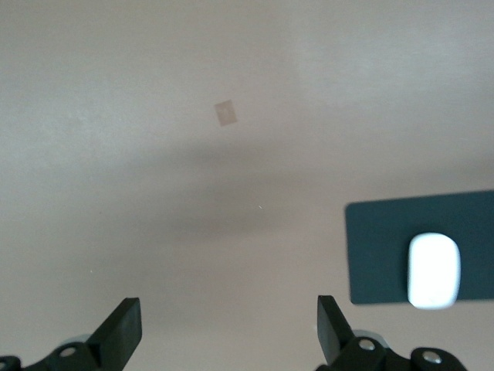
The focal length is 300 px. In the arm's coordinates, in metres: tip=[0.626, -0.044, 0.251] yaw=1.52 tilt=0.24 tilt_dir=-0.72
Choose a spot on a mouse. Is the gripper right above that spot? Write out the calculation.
Mouse: at (434, 263)
Going straight down, the gripper lands at: (270, 182)
Offset right in the picture ~ 0.222 m
Offset up in the picture ~ -0.104 m
Picture right, in the arm's axes = (cos(yaw), sin(yaw)) = (cos(1.52), sin(1.52)) = (0.051, 0.999)
Picture up, in the arm's axes = (-sin(yaw), cos(yaw)) = (-0.999, 0.051)
Move = offset right * picture right + offset up * picture up = 0.222 * (0.051, 0.999) + (-0.104) * (-0.999, 0.051) = (0.115, 0.216) m
New position = tip + move = (0.626, -0.044) + (0.115, 0.216) = (0.741, 0.172) m
Length of the move = sqrt(0.115**2 + 0.216**2) = 0.245 m
Lined up (within 0.02 m)? 0.245 >= 0.02, so no
